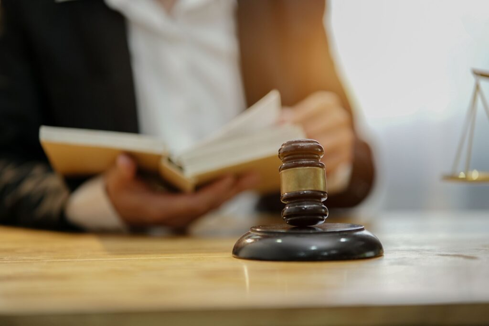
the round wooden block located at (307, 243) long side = 10cm
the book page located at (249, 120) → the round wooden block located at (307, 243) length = 22cm
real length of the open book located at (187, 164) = 26cm
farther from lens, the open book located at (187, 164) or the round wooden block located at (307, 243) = the open book
